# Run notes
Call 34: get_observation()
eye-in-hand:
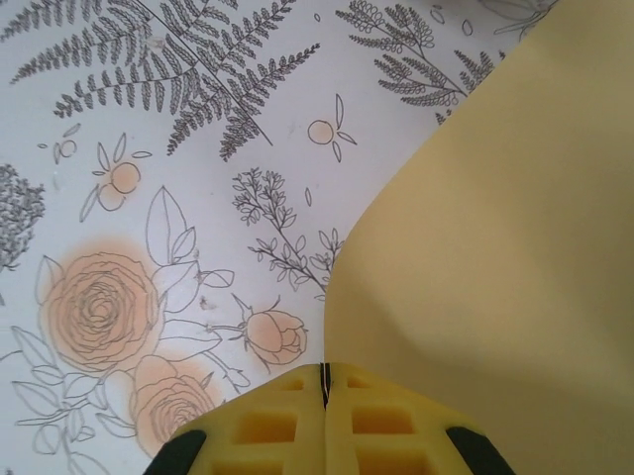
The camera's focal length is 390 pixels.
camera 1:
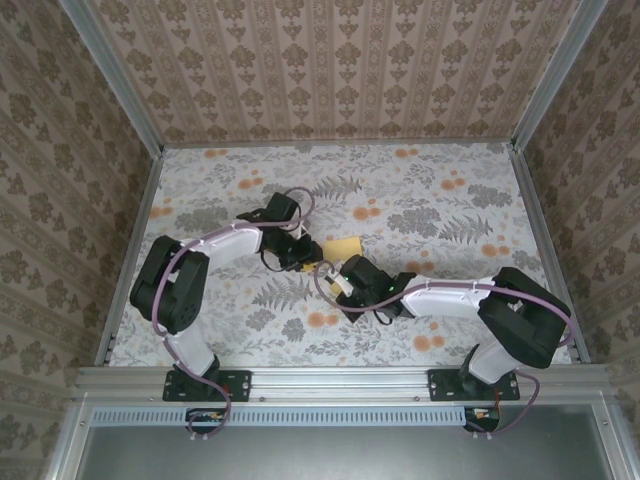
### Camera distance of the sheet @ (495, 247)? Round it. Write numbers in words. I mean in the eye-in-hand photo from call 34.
eleven centimetres

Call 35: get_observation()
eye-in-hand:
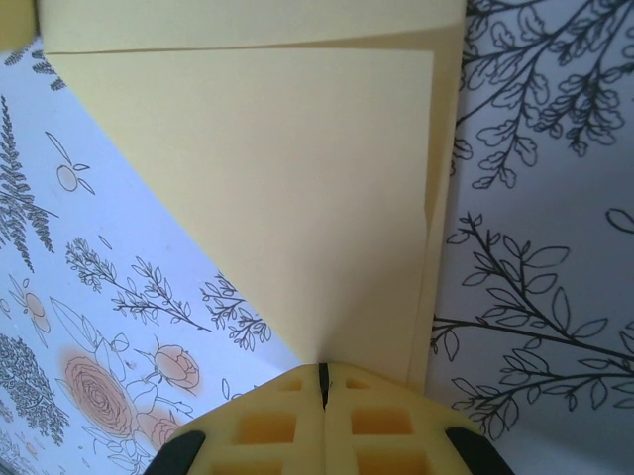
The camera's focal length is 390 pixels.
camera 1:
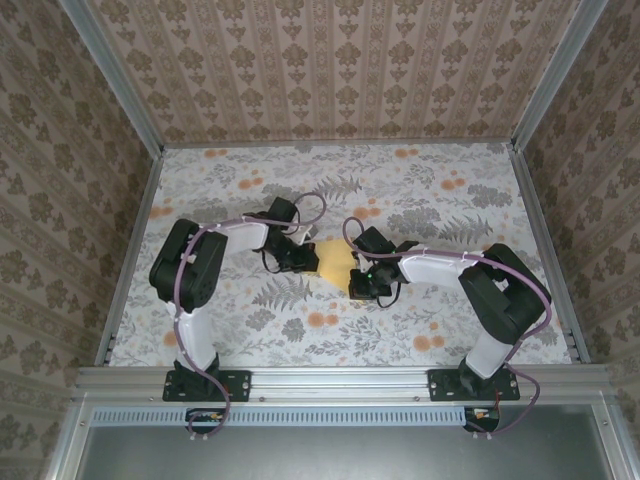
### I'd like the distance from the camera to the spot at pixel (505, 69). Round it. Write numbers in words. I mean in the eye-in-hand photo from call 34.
twelve centimetres

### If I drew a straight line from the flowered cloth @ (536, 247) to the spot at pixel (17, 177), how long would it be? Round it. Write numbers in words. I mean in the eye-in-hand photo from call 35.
fifteen centimetres

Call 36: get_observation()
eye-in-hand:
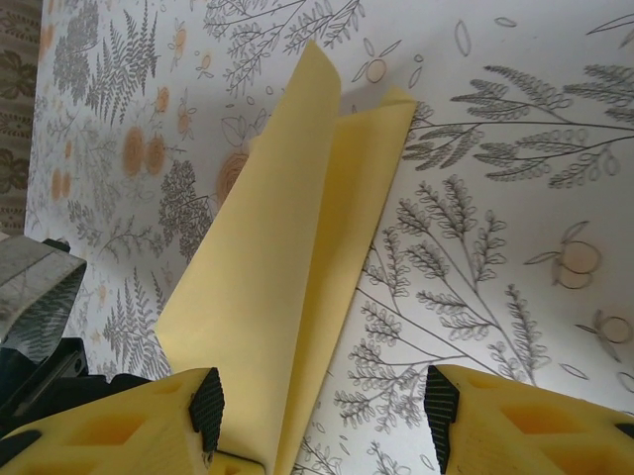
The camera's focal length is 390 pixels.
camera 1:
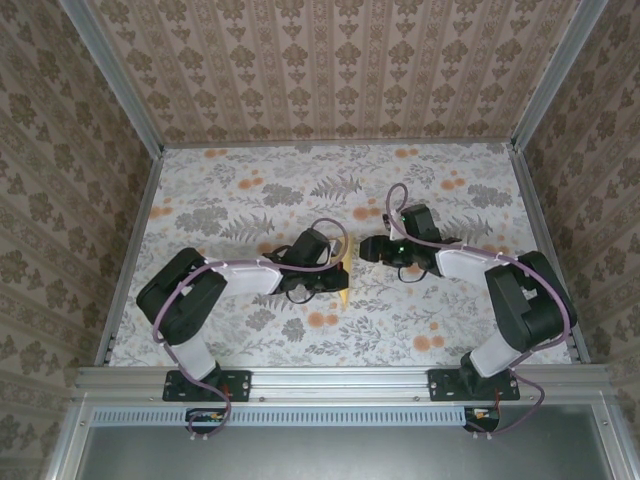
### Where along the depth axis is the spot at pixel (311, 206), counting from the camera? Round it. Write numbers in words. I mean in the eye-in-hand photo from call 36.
thirteen centimetres

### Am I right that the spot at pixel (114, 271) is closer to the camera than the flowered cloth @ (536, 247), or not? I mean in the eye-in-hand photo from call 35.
no

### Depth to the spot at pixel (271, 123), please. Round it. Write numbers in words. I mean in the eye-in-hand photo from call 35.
eight centimetres

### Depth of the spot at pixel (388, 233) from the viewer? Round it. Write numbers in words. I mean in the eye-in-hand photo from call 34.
twelve centimetres

